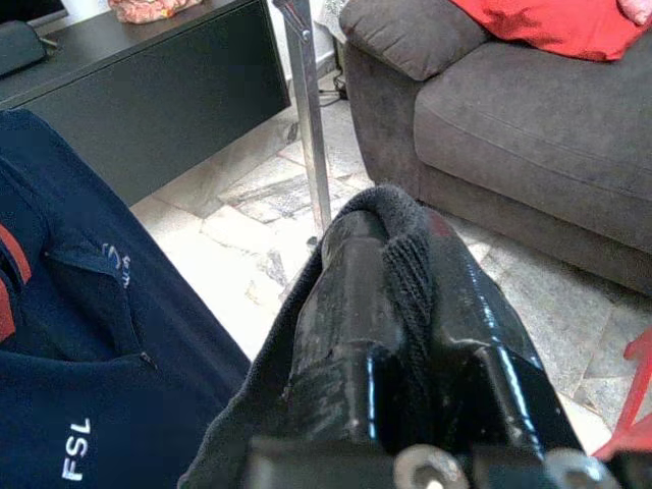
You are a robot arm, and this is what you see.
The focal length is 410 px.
Q1. Taking depth into account, what's the distance between the point at column 295, row 233 and the point at column 138, row 39? Measure in millimeters. Digits only.
A1. 581

Q2. Estimate depth: the point at column 138, row 39. Measure in millimeters. Digits only.
A2. 882

Q3. please estimate depth for the point at column 295, row 233
Measure in millimeters. Digits only.
A3. 1131

Q4. Camera distance of the point at column 287, row 220? Measure in millimeters. Digits only.
A4. 1177

